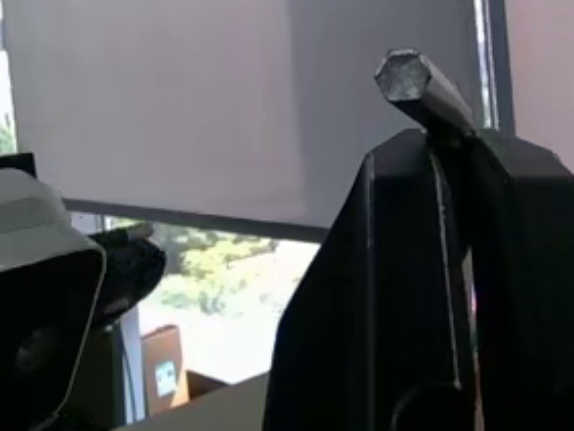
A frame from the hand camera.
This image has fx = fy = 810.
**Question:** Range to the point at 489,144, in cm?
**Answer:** 8.4 centimetres

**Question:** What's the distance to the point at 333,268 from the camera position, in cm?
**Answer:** 7.2 centimetres

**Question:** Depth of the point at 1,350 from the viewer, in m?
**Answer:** 0.142 metres

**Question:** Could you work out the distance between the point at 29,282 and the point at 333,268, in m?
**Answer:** 0.083 metres

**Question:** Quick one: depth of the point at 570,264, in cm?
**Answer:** 6.8 centimetres

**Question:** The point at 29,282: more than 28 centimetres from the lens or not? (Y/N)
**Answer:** N

